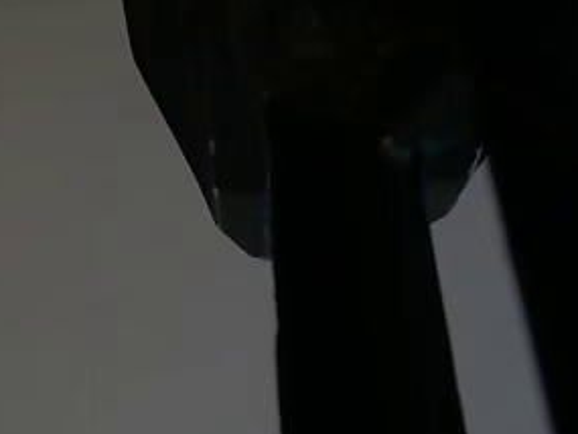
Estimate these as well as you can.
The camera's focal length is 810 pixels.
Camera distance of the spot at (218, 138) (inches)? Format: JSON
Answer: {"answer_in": 3.0}
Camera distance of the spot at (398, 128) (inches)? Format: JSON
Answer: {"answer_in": 2.6}
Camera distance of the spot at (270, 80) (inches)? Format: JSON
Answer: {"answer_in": 2.7}
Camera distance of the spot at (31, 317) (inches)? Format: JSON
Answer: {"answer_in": 17.4}
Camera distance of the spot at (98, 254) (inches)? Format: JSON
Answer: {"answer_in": 18.0}
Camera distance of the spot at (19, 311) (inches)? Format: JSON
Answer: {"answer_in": 17.4}
